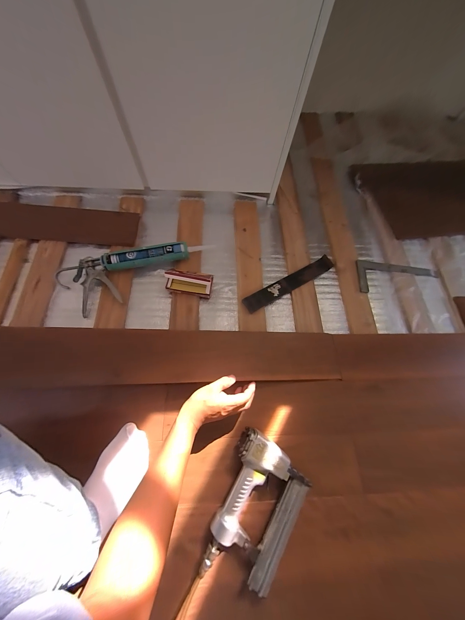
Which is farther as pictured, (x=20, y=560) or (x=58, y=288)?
(x=58, y=288)

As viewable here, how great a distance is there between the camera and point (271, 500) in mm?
442

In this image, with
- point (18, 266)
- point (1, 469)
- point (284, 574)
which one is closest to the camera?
point (1, 469)

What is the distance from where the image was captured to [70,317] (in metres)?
0.569

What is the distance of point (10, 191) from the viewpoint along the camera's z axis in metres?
0.660

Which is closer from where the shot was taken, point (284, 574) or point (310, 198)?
point (284, 574)

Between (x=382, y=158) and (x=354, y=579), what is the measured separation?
51.36 inches

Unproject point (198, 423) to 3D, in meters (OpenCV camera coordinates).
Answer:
(-0.065, 0.220, 0.392)

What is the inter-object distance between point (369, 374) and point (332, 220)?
1.797 feet

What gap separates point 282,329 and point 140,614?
53.2 cm

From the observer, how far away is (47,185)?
65.8 centimetres

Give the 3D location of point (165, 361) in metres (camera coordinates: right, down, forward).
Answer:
(-0.161, 0.126, 0.493)

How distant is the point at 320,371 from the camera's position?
0.531m

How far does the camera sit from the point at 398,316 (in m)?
0.634

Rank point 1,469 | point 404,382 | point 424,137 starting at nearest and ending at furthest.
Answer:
point 1,469
point 404,382
point 424,137

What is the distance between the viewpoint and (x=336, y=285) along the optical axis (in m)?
0.662

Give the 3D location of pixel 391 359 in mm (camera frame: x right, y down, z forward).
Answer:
(433, 136, 555)

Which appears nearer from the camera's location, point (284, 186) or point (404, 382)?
point (404, 382)

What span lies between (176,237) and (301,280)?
42.9cm

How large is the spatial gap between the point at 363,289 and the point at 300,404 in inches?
16.35

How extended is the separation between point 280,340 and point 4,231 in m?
0.886

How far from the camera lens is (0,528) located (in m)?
0.142

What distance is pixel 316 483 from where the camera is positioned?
453mm
